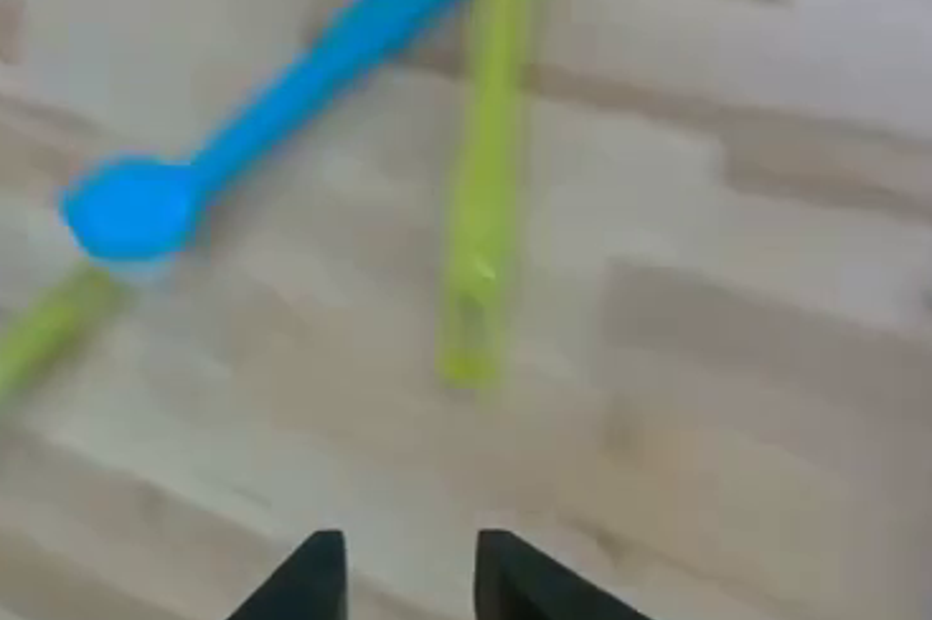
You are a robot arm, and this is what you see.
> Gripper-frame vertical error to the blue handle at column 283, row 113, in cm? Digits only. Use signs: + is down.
-5.9
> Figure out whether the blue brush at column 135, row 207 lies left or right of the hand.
left
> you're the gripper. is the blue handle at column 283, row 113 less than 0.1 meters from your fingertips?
no
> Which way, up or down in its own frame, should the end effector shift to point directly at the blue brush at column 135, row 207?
up
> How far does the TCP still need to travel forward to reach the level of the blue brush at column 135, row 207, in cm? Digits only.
20.9
